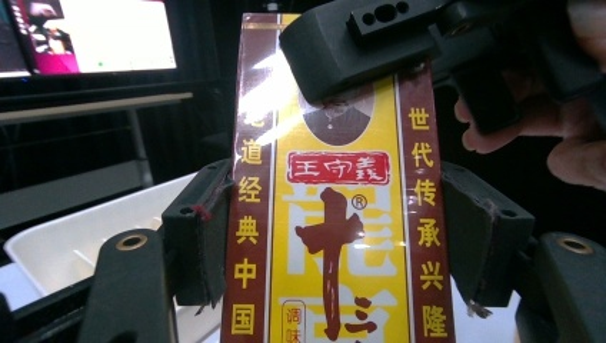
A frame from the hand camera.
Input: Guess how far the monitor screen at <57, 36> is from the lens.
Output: roughly 1297 mm
